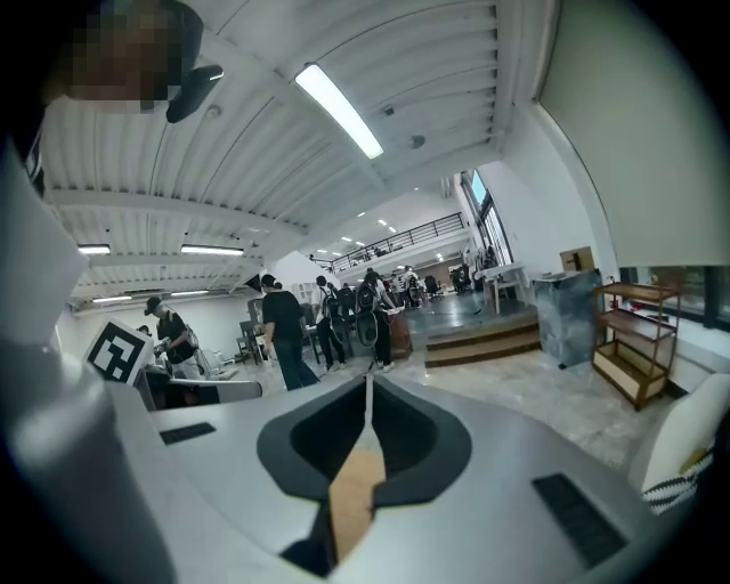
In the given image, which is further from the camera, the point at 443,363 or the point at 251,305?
the point at 251,305

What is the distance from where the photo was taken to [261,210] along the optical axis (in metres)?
2.319

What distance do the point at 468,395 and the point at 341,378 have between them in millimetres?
1695

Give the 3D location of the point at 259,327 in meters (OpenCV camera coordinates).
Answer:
(-3.179, 0.997, 4.487)

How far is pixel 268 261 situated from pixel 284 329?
2982 millimetres

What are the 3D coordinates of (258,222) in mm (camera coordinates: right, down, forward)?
(-1822, -1168, 2449)

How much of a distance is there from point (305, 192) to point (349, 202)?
83.2 centimetres

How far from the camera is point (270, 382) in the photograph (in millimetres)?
2600

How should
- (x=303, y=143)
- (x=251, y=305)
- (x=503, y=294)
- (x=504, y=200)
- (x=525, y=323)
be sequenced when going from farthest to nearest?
(x=251, y=305) → (x=503, y=294) → (x=504, y=200) → (x=525, y=323) → (x=303, y=143)

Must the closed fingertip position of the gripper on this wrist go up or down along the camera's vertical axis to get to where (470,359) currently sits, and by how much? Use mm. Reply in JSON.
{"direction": "down", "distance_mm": 709}

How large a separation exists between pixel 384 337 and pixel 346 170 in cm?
227.8

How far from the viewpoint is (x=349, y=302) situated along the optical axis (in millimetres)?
3846

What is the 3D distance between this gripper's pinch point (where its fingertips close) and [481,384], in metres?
1.757

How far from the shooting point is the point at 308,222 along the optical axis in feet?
10.476

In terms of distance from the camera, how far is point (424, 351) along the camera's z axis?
98.89 inches

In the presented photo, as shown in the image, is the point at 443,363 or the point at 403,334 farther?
the point at 403,334

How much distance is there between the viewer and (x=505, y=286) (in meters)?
2.236

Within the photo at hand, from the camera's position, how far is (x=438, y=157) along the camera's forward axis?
210.1 cm

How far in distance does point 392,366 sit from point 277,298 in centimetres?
168.9

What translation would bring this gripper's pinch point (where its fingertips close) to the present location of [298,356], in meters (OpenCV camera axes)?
(-0.745, 0.617, 1.600)

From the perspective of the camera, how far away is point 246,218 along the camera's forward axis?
7.387 feet

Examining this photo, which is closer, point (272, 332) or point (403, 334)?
point (272, 332)

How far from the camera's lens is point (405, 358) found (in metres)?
2.466

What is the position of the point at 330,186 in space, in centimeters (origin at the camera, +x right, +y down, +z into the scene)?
(-57.8, -160.5, 230.9)

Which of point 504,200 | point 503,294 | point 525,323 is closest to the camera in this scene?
point 525,323

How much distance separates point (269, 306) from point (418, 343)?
221.3 cm

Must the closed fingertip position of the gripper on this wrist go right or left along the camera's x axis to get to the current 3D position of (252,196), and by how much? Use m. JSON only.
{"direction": "left", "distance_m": 1.613}
